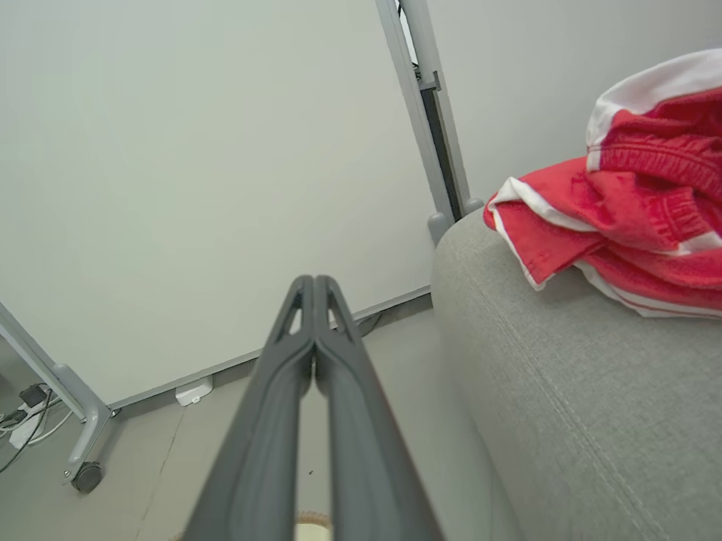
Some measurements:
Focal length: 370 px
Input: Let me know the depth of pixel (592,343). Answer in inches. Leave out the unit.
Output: 10.8
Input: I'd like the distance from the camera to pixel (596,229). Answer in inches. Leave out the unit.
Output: 10.1
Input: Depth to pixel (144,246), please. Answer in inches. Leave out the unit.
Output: 28.5
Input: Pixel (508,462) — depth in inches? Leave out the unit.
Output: 13.2
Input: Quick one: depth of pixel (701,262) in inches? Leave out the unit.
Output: 8.9
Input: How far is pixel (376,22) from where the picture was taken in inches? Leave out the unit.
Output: 24.4
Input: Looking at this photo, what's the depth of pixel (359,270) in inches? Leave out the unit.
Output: 32.8
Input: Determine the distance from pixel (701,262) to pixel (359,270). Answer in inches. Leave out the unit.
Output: 25.2
